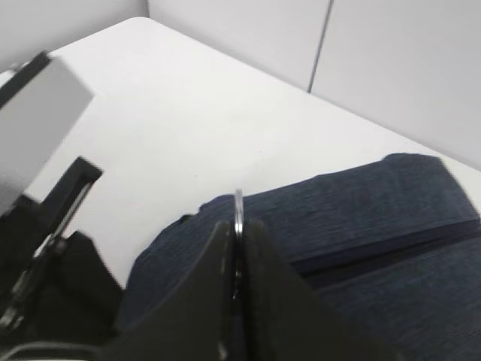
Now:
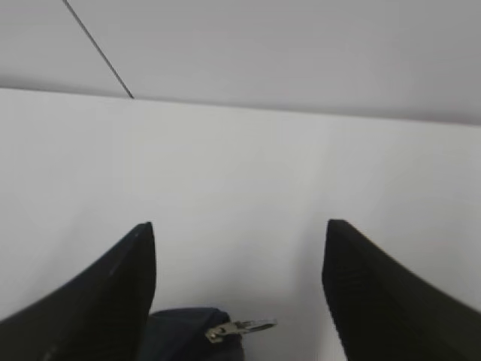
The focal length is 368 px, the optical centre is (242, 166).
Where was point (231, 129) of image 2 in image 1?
[391, 149]
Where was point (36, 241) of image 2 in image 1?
[214, 166]
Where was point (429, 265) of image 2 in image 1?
out of view
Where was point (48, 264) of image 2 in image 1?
[225, 186]
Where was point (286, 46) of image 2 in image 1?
[471, 107]
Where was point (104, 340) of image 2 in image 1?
on the gripper
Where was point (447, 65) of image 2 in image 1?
out of view
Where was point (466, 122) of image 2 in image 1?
out of view
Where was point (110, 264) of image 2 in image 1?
on the gripper
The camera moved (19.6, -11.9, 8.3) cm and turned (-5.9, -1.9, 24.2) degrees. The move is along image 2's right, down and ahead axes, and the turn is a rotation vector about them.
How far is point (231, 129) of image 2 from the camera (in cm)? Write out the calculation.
Same point in image 1: (391, 149)
Lens distortion: small
With the camera's turn undone = (391, 149) rotated by (5.9, 1.9, -24.2) degrees = (379, 47)
Shift in x = 379 - 231 = 148 px
Pixels from centre = 379 - 242 = 137 px
Depth = (focal length * move right - pixels from centre * move ahead) / shift = (368 * 19.6 - 137 * 8.3) / 148 = (7212.8 - 1137.1) / 148 = 6075.7 / 148 = 41.1 cm
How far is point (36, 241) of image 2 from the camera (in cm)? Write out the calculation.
Same point in image 1: (214, 166)
Lens distortion: small
With the camera's turn undone = (214, 166) rotated by (5.9, 1.9, -24.2) degrees = (220, 138)
Shift in x = 220 - 36 = 184 px
Pixels from centre = 220 - 242 = -22 px
Depth = (focal length * move right - pixels from centre * move ahead) / shift = (368 * 19.6 - (-22) * 8.3) / 184 = (7212.8 - (-182.6)) / 184 = 7395.4 / 184 = 40.2 cm
